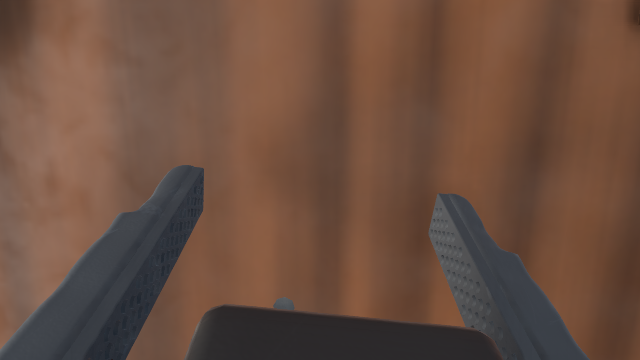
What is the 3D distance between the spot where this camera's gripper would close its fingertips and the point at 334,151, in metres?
0.03

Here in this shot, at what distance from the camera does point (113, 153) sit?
0.20 meters

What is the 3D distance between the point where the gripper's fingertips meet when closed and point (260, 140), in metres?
0.04

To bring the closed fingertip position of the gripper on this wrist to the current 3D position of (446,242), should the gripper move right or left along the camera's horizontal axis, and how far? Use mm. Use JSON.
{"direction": "right", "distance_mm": 40}

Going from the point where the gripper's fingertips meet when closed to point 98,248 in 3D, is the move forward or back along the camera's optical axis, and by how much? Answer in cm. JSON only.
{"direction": "back", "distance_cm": 5.8}

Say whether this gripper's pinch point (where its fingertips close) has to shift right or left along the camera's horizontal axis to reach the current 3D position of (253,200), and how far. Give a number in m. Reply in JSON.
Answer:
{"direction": "left", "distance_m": 0.028}

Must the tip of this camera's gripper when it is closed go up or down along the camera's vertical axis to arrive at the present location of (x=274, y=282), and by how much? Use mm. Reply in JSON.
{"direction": "down", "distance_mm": 38}

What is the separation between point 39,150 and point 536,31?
0.20 m

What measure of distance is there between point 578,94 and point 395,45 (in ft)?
0.25

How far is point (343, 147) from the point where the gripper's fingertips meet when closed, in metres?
0.04

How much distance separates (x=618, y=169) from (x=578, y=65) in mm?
47

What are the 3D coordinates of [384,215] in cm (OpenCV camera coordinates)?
(2.8, 1.5, 20.3)

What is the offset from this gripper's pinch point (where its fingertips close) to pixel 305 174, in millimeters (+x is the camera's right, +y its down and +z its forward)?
(-6, -10, 30)

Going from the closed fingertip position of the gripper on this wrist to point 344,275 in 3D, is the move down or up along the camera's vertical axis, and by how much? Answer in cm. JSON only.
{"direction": "down", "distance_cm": 3.5}

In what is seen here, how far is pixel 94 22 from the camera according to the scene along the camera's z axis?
7.26 inches

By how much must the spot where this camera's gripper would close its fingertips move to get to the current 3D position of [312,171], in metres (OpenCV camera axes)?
(-0.003, -0.011, 0.030)

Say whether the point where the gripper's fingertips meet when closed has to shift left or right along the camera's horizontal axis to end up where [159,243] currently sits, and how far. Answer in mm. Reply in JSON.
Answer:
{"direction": "left", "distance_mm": 40}

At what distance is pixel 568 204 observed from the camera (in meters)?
0.20

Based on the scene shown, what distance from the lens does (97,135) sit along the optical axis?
196mm

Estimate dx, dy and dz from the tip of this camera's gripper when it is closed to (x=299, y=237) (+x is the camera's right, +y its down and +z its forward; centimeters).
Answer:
(-0.9, 1.7, 3.8)
